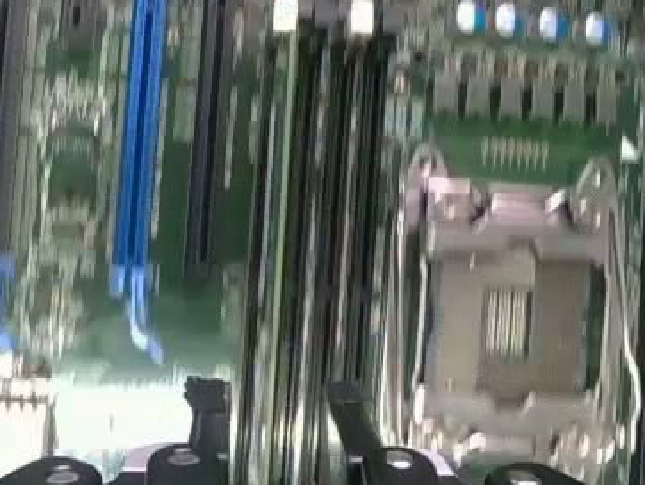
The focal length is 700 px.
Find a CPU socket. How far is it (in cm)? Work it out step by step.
Position in the image: (508, 305)
Opposite edges: (423, 309), (624, 322)
Size in the image = √((624 - 423)² + (322 - 309)²) = 201 px
Real size ≈ 6.5 cm
Depth = focal length · real size / size in the image = 700 · 6.5 / 201 = 22.6 cm
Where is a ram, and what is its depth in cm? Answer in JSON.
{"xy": [271, 225], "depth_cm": 21.1}
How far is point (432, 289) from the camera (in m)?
0.21
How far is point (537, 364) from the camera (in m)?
0.22
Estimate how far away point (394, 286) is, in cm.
21.3
